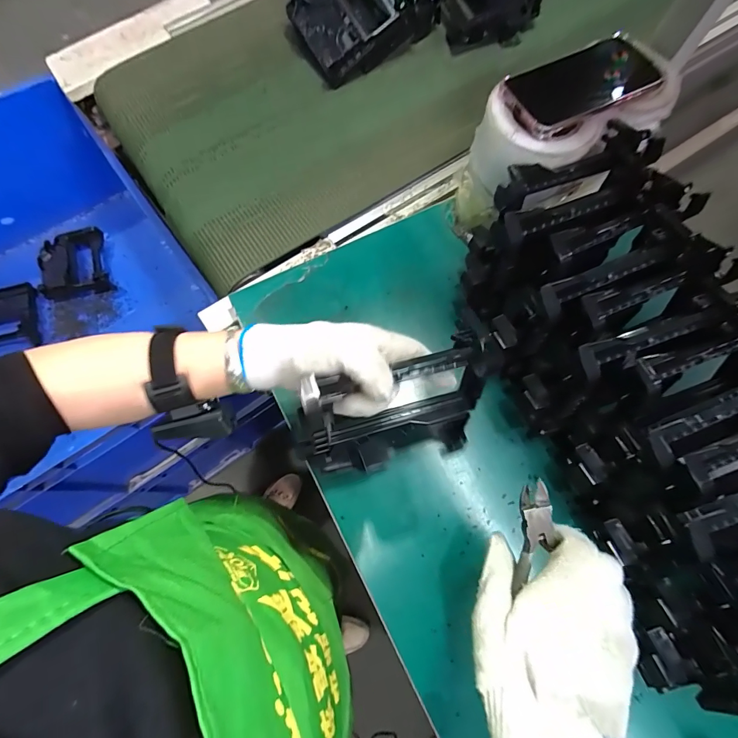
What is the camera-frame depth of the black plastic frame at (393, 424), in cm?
39.5
